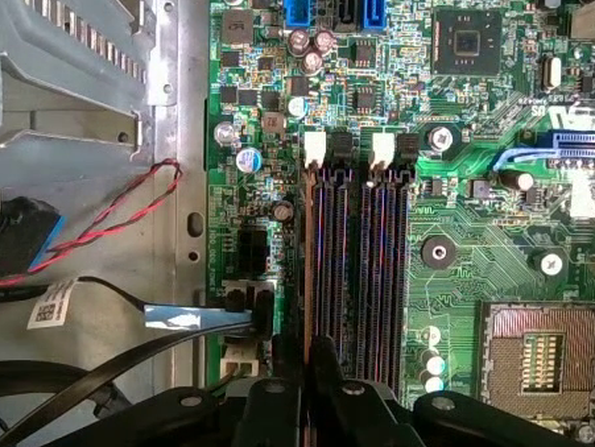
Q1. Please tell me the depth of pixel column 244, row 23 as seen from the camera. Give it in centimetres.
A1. 16.8 centimetres

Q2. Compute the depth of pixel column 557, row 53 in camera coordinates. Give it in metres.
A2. 0.179 metres

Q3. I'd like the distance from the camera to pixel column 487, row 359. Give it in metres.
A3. 0.187 metres

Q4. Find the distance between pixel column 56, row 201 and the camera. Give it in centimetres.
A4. 17.7 centimetres

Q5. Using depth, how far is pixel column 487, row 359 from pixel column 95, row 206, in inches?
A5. 5.8 inches

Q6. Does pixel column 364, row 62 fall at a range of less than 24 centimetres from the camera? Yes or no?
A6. yes

